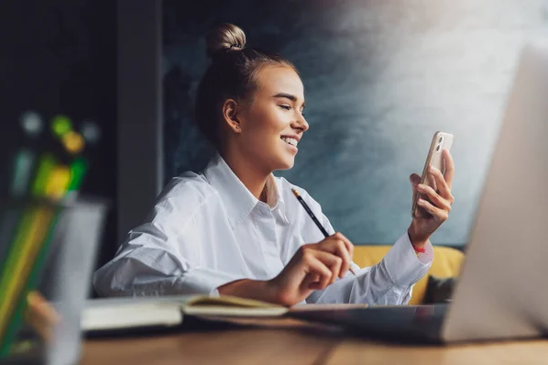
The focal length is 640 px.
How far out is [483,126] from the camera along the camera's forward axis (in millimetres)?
2729

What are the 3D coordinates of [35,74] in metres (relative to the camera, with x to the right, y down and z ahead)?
(-0.96, -0.43, 2.60)

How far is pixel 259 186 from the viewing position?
160cm

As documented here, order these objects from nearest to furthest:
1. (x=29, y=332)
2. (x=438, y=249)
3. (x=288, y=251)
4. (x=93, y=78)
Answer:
1. (x=29, y=332)
2. (x=288, y=251)
3. (x=438, y=249)
4. (x=93, y=78)

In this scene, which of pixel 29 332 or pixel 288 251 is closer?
pixel 29 332

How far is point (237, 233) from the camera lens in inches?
56.9

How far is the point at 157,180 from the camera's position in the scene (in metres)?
2.64

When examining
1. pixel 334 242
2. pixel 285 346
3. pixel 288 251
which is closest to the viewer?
pixel 285 346

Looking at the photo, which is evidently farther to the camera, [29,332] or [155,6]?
[155,6]

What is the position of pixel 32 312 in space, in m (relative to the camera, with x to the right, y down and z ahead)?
(-0.12, 0.06, 0.31)

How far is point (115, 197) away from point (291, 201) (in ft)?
3.89

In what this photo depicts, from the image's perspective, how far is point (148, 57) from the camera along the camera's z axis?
104 inches

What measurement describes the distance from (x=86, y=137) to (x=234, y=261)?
57.6 inches

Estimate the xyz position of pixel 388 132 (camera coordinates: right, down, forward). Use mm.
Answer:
(483, -211, 2723)

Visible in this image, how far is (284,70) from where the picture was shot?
1735 millimetres

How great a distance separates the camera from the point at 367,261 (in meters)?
2.04

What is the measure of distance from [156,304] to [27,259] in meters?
0.29

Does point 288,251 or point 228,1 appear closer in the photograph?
point 288,251

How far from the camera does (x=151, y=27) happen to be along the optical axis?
8.68 feet

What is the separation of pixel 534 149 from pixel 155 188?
2.29m

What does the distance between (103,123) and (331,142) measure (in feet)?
3.10

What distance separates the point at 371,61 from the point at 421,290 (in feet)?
3.57

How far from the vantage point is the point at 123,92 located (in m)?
2.60
